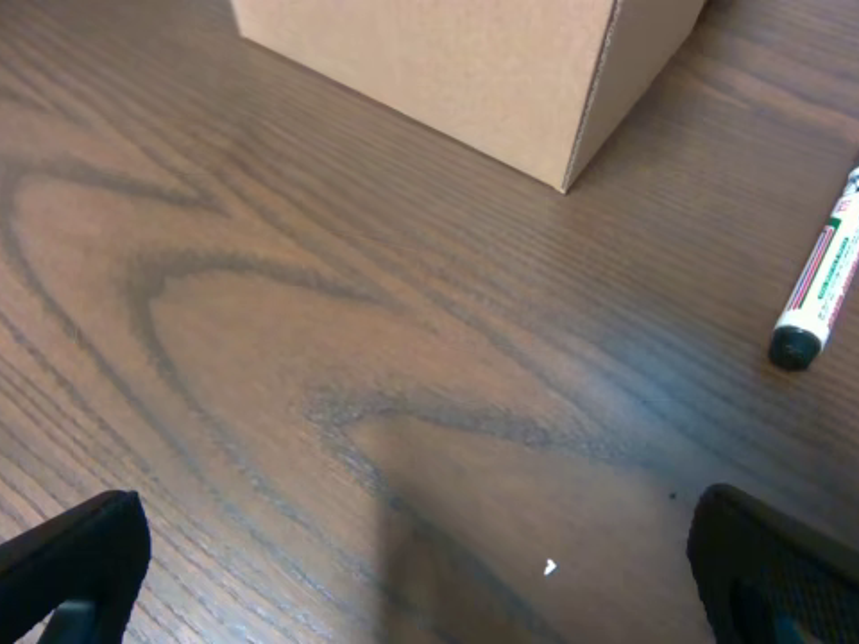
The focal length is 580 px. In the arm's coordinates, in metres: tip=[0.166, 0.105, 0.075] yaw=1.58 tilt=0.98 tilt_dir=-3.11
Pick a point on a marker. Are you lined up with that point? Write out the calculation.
Marker: pixel (838, 242)
Where the gripper would land if it went straight down: (421, 594)
Error right in the image ≈ 0.151 m
Error up in the image ≈ 0.114 m
Image right, in the arm's axes = (cos(yaw), sin(yaw)) = (cos(1.58), sin(1.58)) = (-0.009, 1.000)
Image up, in the arm's axes = (-sin(yaw), cos(yaw)) = (-1.000, -0.009)
Move = error right · image right + error up · image up = 0.151 · (-0.009, 1.000) + 0.114 · (-1.000, -0.009) = (-0.115, 0.150) m
New position = tip + move = (0.166, 0.105) + (-0.115, 0.150) = (0.051, 0.255) m
Distance to move = √((-0.115)² + 0.150²) = 0.189 m
Lined up (within 0.02 m)? 0.189 ≥ 0.02, so no
